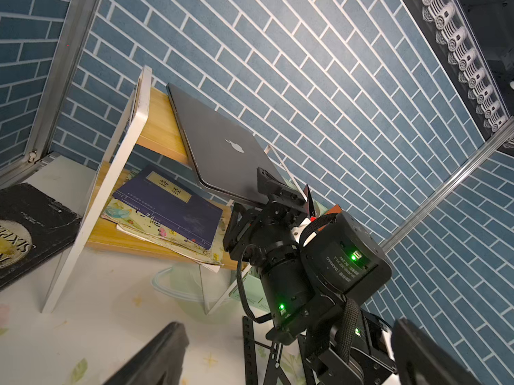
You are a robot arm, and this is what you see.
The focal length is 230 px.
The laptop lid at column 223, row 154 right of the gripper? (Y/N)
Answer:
N
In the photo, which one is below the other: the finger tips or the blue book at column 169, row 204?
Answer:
The finger tips appear below the blue book at column 169, row 204 in the photo.
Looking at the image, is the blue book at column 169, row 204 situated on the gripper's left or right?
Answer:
Looks like left.
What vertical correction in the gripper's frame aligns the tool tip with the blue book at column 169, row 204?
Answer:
Go 135 millimeters down.
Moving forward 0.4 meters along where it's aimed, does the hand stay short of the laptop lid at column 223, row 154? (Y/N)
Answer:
N
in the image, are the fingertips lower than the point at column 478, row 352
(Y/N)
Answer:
N.
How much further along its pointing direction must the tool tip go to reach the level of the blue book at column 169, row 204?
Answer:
331 millimeters forward.
